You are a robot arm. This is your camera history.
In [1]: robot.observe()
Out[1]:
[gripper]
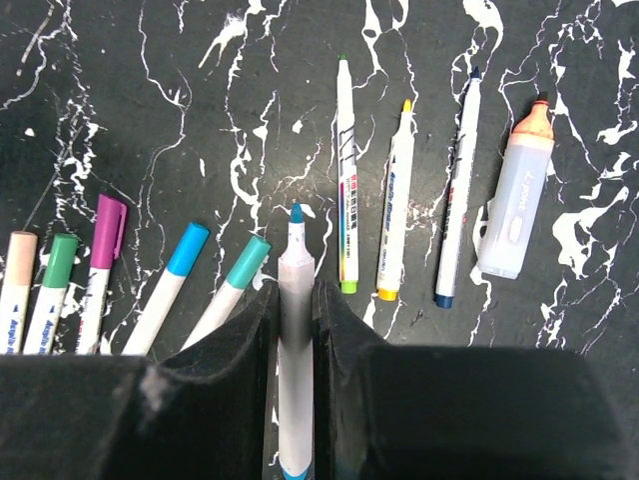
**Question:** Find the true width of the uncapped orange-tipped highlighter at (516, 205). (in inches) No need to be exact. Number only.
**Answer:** 1

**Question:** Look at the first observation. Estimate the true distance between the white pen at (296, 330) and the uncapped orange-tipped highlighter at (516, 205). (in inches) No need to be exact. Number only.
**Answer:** 6

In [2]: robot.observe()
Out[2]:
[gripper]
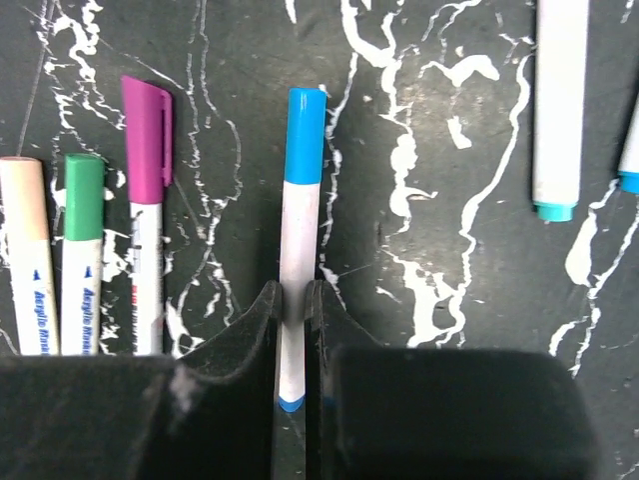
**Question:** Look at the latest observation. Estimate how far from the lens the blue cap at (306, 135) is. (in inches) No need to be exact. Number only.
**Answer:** 5

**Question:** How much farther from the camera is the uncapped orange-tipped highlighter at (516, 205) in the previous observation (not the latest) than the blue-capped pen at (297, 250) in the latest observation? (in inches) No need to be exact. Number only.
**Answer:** 3

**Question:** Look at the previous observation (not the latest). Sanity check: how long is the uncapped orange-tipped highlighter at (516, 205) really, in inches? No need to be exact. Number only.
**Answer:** 4

